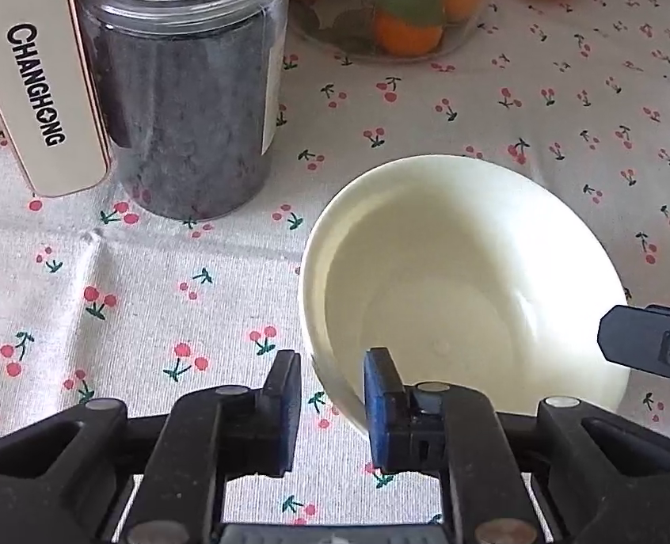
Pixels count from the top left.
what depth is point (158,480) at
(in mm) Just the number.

72

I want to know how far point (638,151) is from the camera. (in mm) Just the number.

318

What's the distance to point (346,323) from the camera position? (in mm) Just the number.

184

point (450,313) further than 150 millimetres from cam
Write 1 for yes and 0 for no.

1

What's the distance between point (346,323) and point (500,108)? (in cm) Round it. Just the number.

18

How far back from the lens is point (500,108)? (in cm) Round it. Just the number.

31

